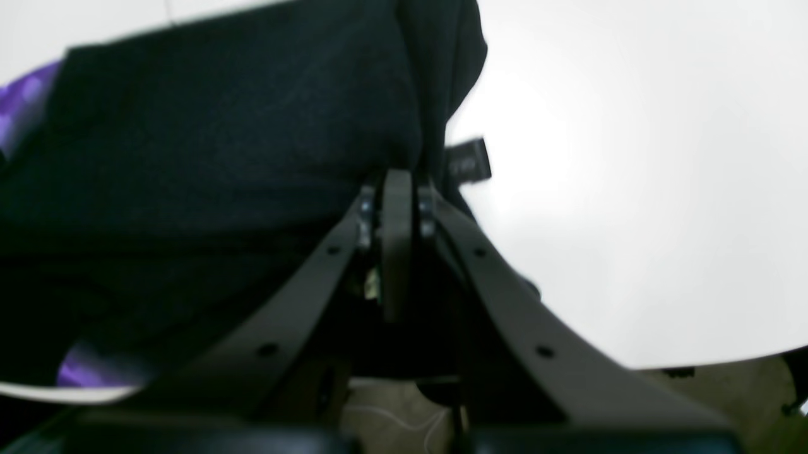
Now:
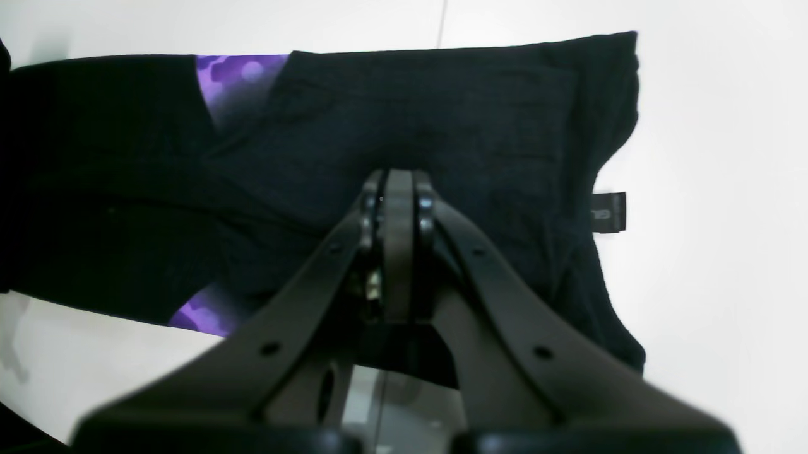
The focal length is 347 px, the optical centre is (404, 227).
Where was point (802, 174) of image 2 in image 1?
out of view
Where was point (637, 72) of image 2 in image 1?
out of view
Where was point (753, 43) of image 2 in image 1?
out of view
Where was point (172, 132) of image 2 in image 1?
out of view
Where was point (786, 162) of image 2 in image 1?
out of view
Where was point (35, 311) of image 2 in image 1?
out of view
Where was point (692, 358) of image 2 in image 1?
[509, 107]
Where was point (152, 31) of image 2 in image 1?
out of view
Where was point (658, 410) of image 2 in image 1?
on the gripper
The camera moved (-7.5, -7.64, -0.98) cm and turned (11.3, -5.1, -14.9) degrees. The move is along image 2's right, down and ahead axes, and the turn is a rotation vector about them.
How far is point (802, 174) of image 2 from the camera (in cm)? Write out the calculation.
In image 1: out of view, so can't triangulate
Depth by eye ~ 17.6 cm
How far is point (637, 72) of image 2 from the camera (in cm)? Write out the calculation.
In image 1: out of view, so can't triangulate
Depth by eye ~ 19.0 cm
